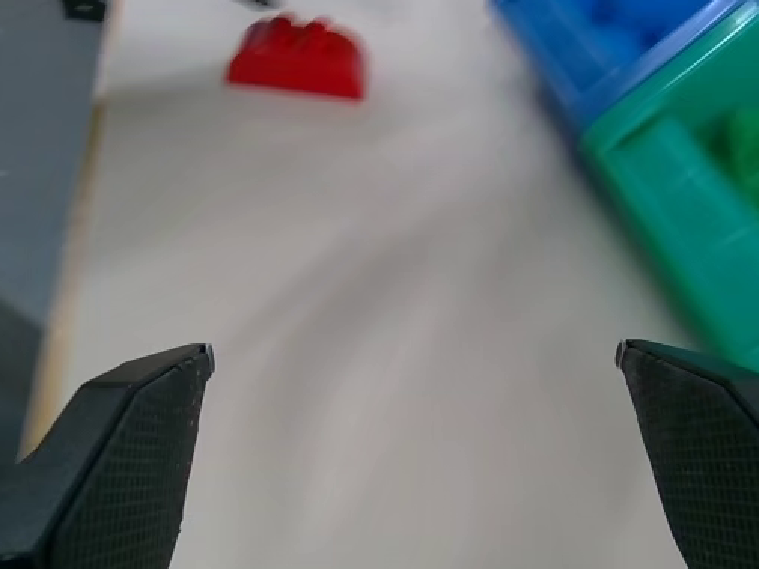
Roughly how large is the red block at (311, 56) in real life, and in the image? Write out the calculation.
True span ≈ 5.3 cm
Endpoints: (242, 47), (363, 63)
Apparent span = √((363 - 242)² + (63 - 47)²) = 122 px
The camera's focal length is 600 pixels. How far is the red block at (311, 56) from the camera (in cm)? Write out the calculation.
Depth = focal length · true span / apparent span = 600 · 5.3 / 122 = 26.1 cm
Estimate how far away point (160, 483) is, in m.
0.078
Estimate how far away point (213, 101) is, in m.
0.252
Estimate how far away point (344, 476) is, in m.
0.154
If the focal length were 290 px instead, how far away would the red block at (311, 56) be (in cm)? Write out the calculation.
Depth = focal length · true span / apparent span = 290 · 5.3 / 122 = 12.6 cm
